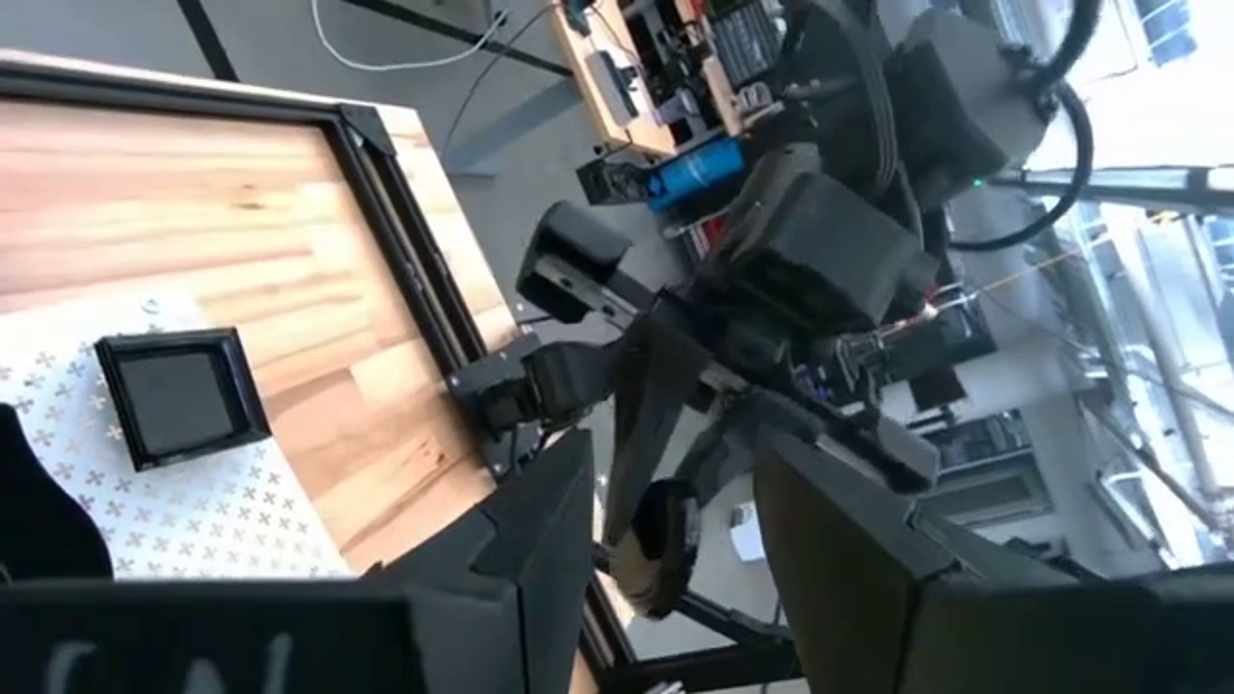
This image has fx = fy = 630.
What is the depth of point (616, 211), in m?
3.779
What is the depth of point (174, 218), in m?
0.488
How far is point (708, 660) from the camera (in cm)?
69.2
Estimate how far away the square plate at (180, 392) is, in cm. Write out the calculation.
Physical span ≈ 6.2 cm
Edge pixels: (117, 410), (247, 368)
Span in pixels = √((247 - 117)² + (410 - 368)²) = 137 px
Depth = focal length · physical span / span in pixels = 630 · 6.2 / 137 = 28.5 cm
